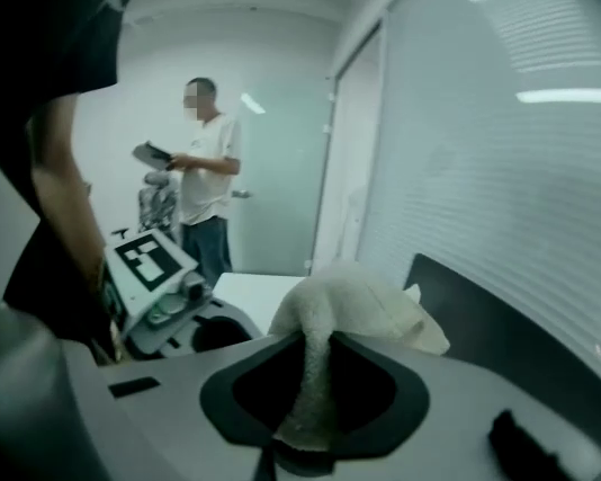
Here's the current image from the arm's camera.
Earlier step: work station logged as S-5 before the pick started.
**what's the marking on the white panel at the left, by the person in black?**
black-and-white square fiducial marker

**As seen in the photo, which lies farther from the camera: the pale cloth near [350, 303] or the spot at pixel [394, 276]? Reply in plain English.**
The spot at pixel [394, 276], by depth.

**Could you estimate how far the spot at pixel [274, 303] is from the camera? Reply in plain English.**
Its depth is about 539 mm.

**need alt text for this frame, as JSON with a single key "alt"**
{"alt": "Wrist-camera view of a gripper holding a pale cloth over a light table, with a person in a white T-shirt standing in the background"}

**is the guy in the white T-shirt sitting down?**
No, he's standing.

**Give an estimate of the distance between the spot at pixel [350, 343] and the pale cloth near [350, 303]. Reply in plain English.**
Approximately 31 mm.

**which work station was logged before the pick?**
The work station was logged as S-5.

